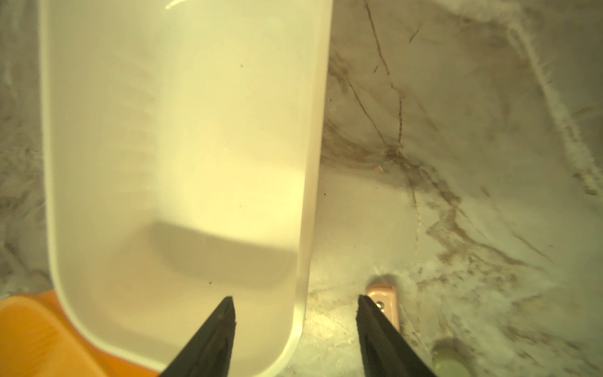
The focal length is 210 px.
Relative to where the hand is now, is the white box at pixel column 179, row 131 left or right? Left
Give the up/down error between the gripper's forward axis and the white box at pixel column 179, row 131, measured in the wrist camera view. Up by 47 mm
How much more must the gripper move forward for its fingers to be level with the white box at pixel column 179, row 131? 120 mm
